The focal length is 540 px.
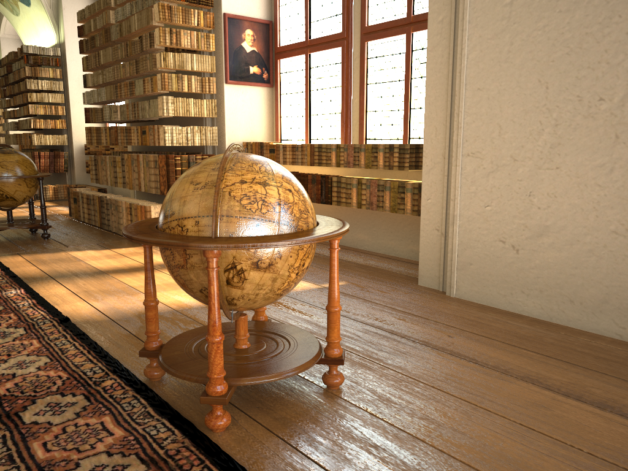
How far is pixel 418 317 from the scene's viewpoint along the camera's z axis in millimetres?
4585

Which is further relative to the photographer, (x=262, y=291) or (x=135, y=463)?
(x=262, y=291)

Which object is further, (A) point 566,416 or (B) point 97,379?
(B) point 97,379

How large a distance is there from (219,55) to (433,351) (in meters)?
6.07

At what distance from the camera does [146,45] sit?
7.82 m

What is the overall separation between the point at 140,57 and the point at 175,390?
20.6ft

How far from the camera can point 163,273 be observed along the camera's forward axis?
6152 millimetres

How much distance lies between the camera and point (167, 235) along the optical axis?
2722 millimetres

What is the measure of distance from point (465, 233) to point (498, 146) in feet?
2.76

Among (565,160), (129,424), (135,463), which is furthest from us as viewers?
(565,160)

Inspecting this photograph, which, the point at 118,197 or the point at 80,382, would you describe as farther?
the point at 118,197

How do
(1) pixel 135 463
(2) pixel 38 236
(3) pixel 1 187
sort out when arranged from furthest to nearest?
1. (2) pixel 38 236
2. (3) pixel 1 187
3. (1) pixel 135 463

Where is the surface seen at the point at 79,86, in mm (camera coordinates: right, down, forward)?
(-6120, -4163, 14185)

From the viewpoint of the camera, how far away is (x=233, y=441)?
8.74ft

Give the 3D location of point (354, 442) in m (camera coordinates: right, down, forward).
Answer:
(0.20, 0.96, 2.66)

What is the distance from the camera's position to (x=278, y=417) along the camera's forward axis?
2.90 metres

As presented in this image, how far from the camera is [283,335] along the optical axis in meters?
3.46

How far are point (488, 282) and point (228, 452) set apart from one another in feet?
10.2

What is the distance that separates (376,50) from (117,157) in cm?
495

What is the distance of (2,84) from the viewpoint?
51.3ft

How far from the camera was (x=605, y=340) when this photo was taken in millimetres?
4053

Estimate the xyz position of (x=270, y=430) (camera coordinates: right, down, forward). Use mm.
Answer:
(-221, 941, 2774)

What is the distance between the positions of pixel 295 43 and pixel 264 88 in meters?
0.90
